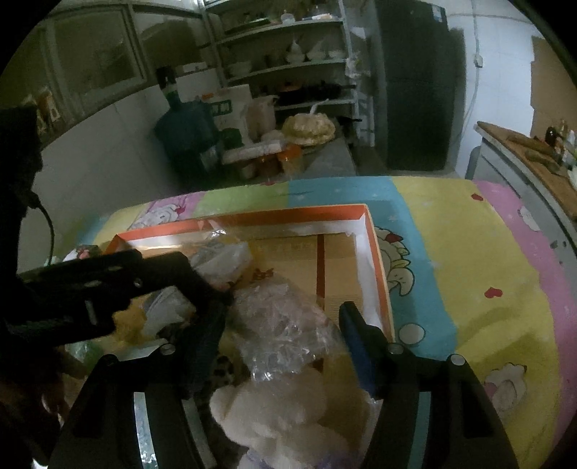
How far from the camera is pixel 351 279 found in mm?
163

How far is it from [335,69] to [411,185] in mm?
1841

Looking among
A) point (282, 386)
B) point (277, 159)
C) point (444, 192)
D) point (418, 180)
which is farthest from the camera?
point (277, 159)

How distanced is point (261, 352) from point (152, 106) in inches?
42.93

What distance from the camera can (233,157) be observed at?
2.751 feet

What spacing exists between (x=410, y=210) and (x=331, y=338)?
0.574 ft

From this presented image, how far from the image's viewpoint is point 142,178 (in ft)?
2.39

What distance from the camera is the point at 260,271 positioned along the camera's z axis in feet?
0.61

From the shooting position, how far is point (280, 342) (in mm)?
92

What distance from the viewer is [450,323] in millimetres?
118

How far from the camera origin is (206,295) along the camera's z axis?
0.15 m

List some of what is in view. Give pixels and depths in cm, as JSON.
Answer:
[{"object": "crinkly plastic bag", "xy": [285, 325], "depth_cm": 9.8}]

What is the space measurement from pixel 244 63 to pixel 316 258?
1.83 metres

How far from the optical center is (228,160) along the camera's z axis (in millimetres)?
845

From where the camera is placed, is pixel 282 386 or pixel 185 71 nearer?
pixel 282 386

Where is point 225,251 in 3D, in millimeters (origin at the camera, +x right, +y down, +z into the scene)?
(-44, 4, 161)

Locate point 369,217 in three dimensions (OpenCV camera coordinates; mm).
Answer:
(65, -22, 159)

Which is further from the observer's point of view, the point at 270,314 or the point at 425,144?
the point at 425,144
